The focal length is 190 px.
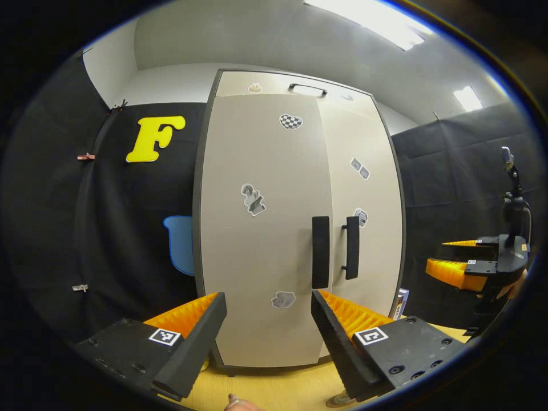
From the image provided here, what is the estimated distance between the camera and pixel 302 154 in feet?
1.127

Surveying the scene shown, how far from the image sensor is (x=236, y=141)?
33.8cm

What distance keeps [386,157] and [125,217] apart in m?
1.035

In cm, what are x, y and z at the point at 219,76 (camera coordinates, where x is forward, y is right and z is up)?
(37.9, -15.1, 42.0)

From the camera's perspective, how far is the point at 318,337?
0.984 feet

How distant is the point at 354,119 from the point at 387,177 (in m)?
0.208

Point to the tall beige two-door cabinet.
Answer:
[269, 268]

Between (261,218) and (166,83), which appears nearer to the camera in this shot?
(261,218)

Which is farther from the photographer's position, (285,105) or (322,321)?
(285,105)

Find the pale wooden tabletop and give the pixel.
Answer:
[269, 388]

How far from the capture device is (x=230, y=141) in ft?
1.105

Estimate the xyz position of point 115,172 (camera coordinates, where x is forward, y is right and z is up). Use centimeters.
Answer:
(62.0, -75.9, 18.5)

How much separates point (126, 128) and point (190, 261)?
0.856 metres

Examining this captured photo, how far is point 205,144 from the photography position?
33.7cm

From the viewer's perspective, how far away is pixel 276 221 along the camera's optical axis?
0.323m

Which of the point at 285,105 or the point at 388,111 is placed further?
the point at 388,111

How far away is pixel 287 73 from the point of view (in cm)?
43.1

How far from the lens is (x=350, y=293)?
37.0cm

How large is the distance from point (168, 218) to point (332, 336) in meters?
0.807
